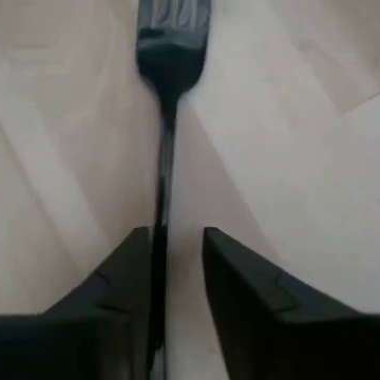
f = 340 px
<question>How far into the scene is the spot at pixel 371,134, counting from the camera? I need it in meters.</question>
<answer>~0.133 meters</answer>
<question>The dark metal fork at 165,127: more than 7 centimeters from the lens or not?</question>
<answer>Yes</answer>
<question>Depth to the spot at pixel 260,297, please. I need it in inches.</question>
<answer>~2.7 inches</answer>
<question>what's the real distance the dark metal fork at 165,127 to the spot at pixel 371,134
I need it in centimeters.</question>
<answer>~7.4 centimeters</answer>
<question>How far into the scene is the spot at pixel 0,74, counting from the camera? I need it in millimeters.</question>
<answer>~108 millimeters</answer>
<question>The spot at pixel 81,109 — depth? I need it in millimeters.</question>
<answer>~113 millimeters</answer>
